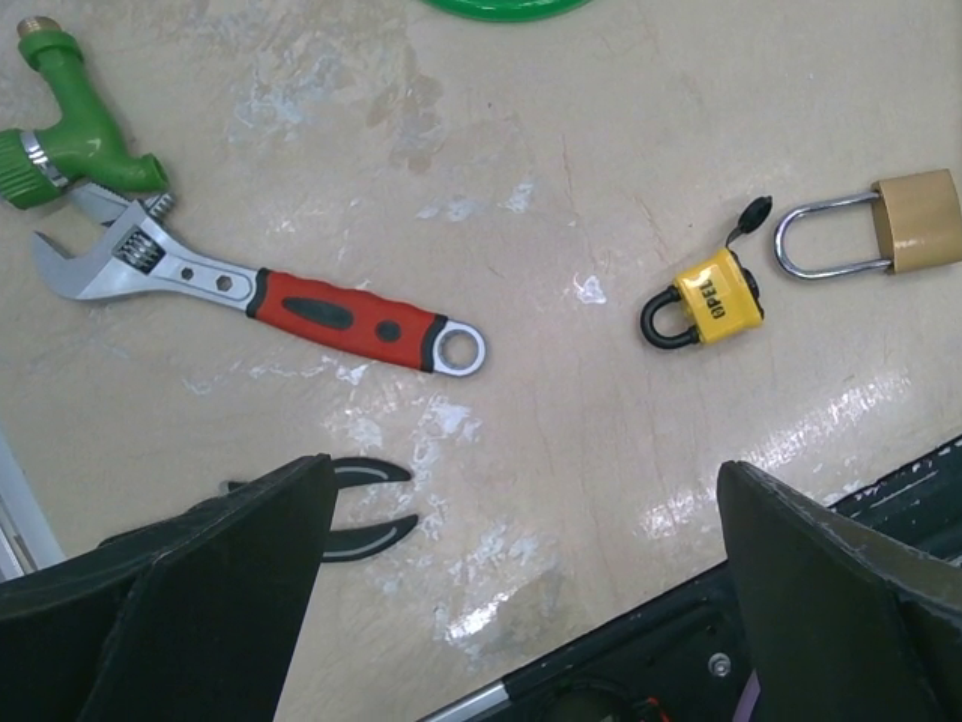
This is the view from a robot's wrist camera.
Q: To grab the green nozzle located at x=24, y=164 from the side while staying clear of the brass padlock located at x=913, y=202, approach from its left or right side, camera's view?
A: Left
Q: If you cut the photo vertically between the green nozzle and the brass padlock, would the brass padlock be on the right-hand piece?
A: Yes
